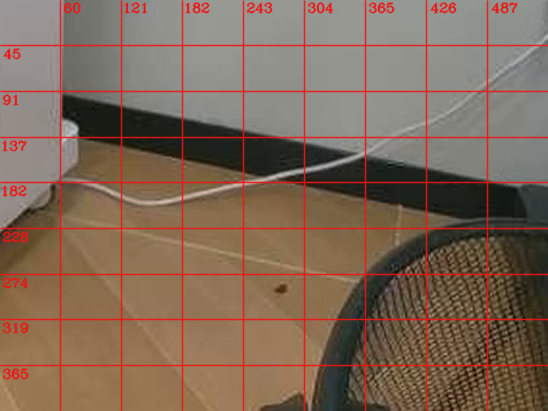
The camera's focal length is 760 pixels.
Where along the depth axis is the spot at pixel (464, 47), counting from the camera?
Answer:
95.6 centimetres
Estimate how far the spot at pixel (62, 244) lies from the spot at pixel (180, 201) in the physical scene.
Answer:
18.0 centimetres
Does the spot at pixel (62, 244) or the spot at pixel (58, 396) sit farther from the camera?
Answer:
the spot at pixel (62, 244)
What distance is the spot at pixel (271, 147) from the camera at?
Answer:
105.2 centimetres
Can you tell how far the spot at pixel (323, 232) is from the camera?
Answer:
95.1 centimetres
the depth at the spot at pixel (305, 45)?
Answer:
99.6 centimetres
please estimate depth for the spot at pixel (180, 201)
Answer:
96.8 centimetres
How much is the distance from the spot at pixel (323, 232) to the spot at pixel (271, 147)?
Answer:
16.6 centimetres
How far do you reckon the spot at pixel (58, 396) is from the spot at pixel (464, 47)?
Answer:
64.4 centimetres
